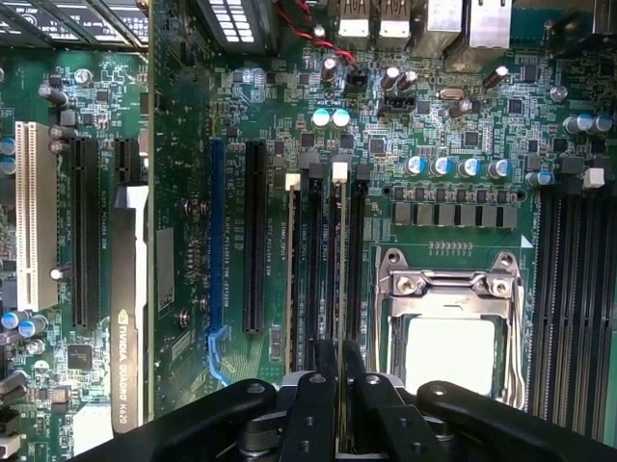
[request] How far away does the silver processor seen at x=463, y=351 sit from the point where this was shot (mm)?
[reply] Approximately 183 mm.
[request] Which is the closer of the two, the surface at x=411, y=278 or the surface at x=376, y=385?
[reply] The surface at x=376, y=385.
[request] i need the depth for the surface at x=375, y=42
I need it in mm.
[reply] Approximately 173 mm.
[request] Guess how far the surface at x=582, y=387 is from the lens. I need it in mm.
[reply] Approximately 190 mm.
[request] How far are the surface at x=375, y=42 and the silver processor seen at x=463, y=351 from each other (mm)?
[reply] Approximately 152 mm.
